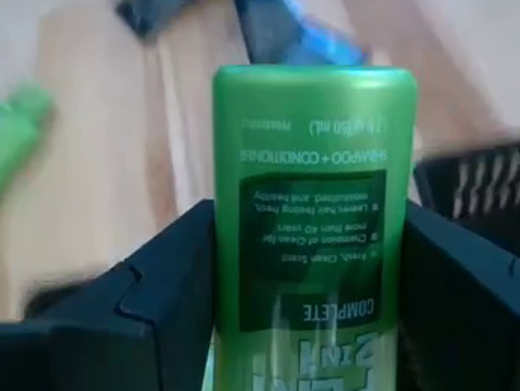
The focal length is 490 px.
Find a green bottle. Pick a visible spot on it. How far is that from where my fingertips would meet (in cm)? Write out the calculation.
Where the fingertips would meet: at (310, 216), depth ~ 10.9 cm
Green bottle: at (309, 215), depth ~ 8.4 cm
Ahead = object depth - fingertip depth = 8.4 - 10.9 = -2.5 cm
Right of the fingertips ~ -0.3 cm
Down from the fingertips ~ -0.4 cm
Straight-line distance = sqrt(ahead**2 + right**2 + down**2) = sqrt((-2.5)**2 + (-0.3)**2 + (-0.4)**2) = 2.5 cm
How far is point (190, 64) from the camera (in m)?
0.303
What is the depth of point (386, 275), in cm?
8.7
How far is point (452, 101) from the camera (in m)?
0.260
